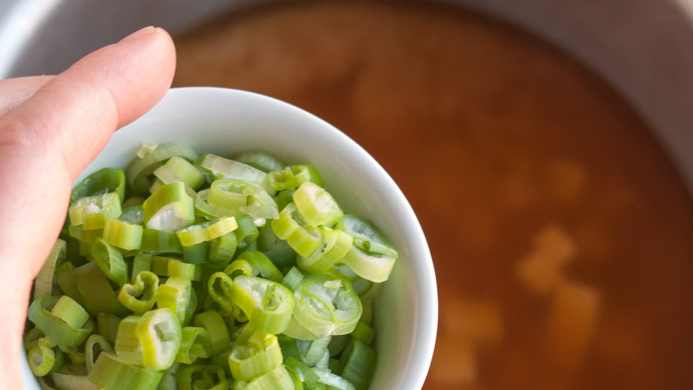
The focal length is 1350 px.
The actual distance between the pale green onion slice @ (124, 378) and the white ceramic bowl @ (392, 303) is close to 6.2 centimetres.
The camera sees the pale green onion slice @ (124, 378) at a depth of 27.2 centimetres.
In camera coordinates, the white ceramic bowl has a depth of 29.3 centimetres.
